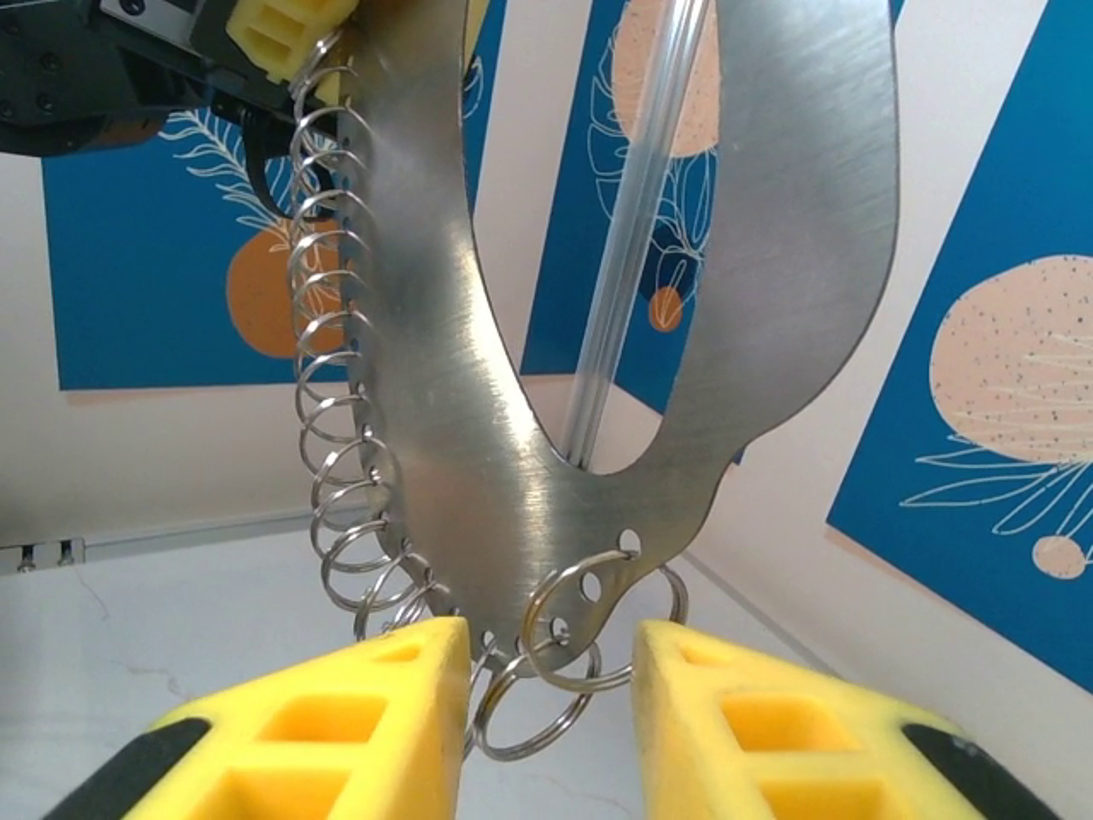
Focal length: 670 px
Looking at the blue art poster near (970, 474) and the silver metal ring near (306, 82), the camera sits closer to the silver metal ring.
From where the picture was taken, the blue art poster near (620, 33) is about 79.4 centimetres away.
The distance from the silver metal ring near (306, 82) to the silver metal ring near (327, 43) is 1.1 centimetres.
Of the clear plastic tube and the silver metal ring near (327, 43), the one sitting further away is the clear plastic tube.
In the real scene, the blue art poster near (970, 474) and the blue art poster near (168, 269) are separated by 76.6 centimetres, point to point.
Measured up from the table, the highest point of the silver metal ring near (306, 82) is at 44.1 centimetres.
